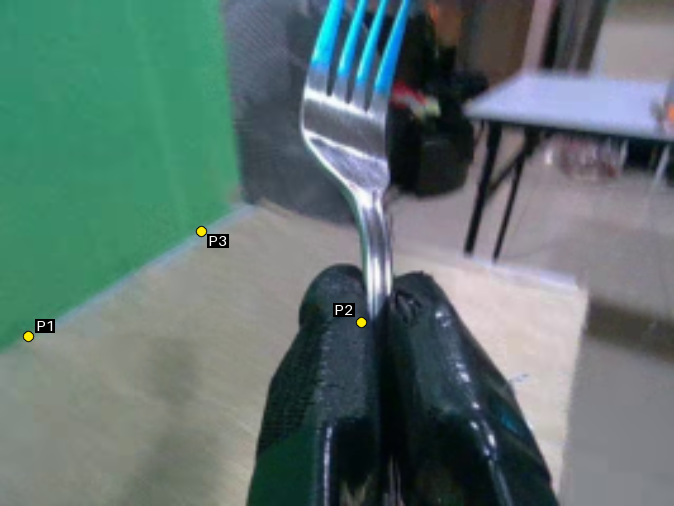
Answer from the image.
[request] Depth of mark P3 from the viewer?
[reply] roughly 0.446 meters
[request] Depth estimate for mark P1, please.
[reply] roughly 0.324 meters
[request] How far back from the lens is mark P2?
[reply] roughly 0.073 meters
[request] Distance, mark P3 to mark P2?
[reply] roughly 0.404 meters
